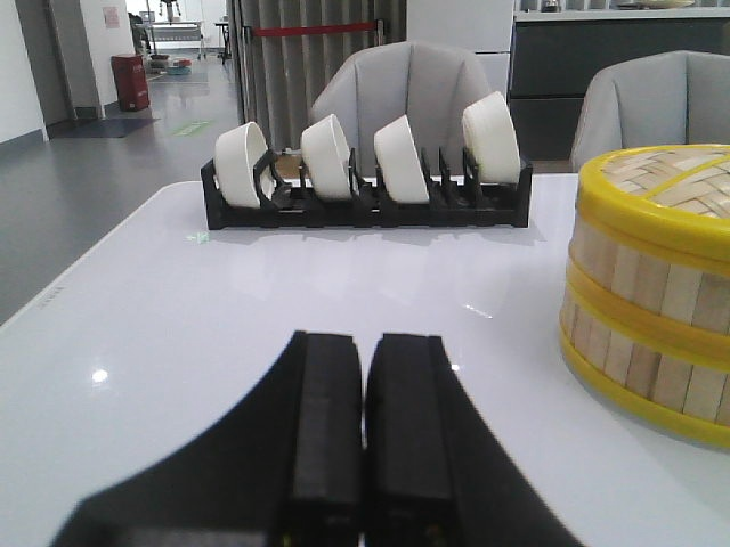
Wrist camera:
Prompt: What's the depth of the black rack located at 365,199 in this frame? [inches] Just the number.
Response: 28.2

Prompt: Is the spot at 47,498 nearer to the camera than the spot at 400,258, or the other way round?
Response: spot at 47,498

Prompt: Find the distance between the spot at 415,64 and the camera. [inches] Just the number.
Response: 59.5

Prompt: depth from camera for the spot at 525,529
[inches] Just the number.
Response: 2.6

